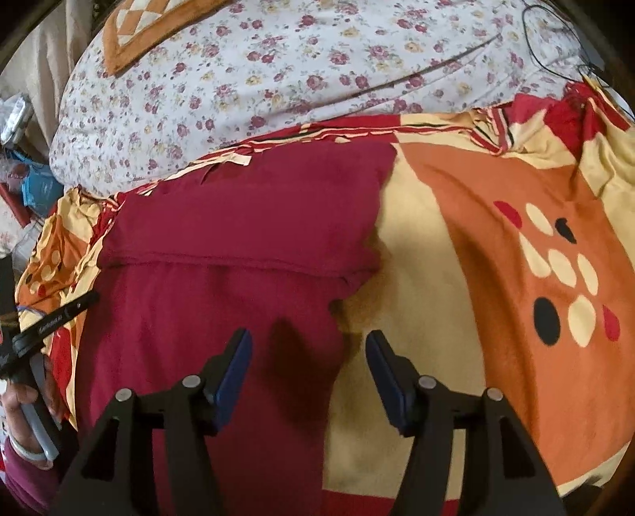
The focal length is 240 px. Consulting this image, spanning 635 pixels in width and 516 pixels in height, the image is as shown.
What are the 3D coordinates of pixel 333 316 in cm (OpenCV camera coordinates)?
(1.7, 2.9, 15.1)

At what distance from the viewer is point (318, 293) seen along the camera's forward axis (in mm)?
146

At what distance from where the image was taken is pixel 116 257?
0.250 meters

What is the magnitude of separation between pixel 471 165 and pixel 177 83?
19.97 inches

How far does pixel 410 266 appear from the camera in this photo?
150 mm

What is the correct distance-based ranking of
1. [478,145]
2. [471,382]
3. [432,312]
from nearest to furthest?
[471,382] → [432,312] → [478,145]

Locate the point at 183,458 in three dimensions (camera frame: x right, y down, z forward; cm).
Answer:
(-3.1, 4.7, 4.1)

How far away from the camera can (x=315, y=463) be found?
10.4 centimetres

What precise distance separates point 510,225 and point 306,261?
0.511 ft

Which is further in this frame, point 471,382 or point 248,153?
point 248,153

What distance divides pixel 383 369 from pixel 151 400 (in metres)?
0.088

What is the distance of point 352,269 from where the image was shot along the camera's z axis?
0.482ft

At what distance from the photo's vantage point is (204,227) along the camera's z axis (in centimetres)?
20.7

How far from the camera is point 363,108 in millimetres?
299

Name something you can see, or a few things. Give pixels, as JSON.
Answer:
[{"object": "blue packet", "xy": [38, 188]}, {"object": "orange cushion", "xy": [158, 24]}]

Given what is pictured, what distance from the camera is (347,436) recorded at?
0.110m

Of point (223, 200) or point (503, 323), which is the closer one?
point (503, 323)

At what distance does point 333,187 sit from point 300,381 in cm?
14.8
